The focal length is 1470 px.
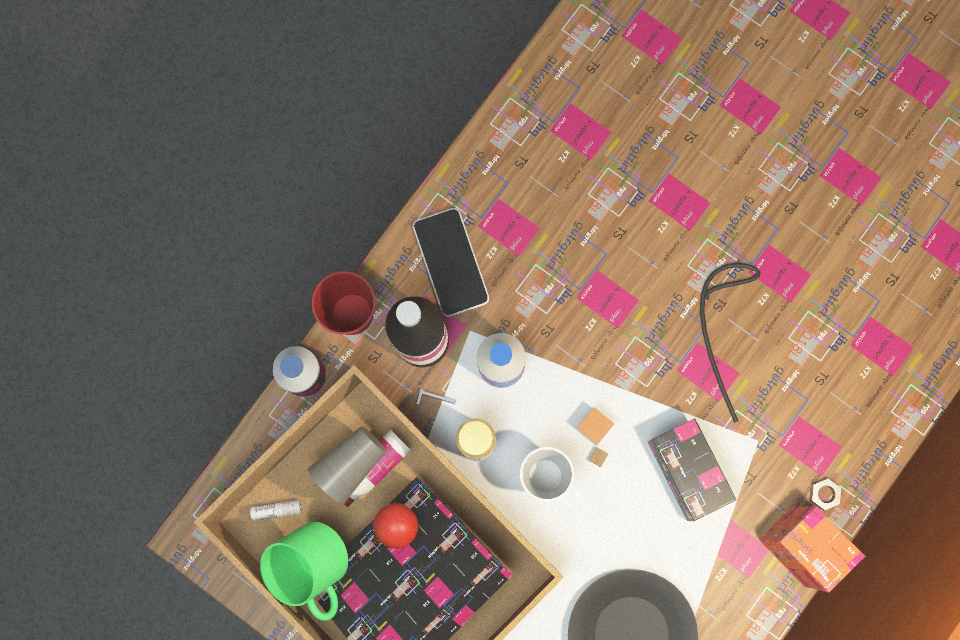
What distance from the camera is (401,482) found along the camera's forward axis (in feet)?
6.824

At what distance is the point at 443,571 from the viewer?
6.348ft

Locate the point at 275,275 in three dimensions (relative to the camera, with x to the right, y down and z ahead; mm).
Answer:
(-427, -93, 3063)

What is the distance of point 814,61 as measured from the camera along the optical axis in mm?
2152

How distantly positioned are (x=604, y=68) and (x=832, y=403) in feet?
1.929

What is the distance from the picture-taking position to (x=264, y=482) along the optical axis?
2.084m

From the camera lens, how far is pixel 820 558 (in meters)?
1.897

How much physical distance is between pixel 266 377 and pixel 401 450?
1044 mm

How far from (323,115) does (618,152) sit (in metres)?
1.120

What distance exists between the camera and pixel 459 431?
1.957m

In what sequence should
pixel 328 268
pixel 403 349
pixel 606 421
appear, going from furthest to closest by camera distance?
pixel 328 268, pixel 606 421, pixel 403 349

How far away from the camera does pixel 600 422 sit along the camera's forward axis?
2051 millimetres

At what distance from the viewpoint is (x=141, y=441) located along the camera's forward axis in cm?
302.3

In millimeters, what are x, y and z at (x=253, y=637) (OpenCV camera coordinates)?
(-458, 643, 2967)

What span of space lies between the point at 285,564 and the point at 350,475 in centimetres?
15.0

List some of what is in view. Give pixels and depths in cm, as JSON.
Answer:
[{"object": "battery", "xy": [276, 510], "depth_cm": 205.7}, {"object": "bottle", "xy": [417, 331], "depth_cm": 187.4}]

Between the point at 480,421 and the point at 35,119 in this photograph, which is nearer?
the point at 480,421

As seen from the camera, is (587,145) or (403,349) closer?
(403,349)
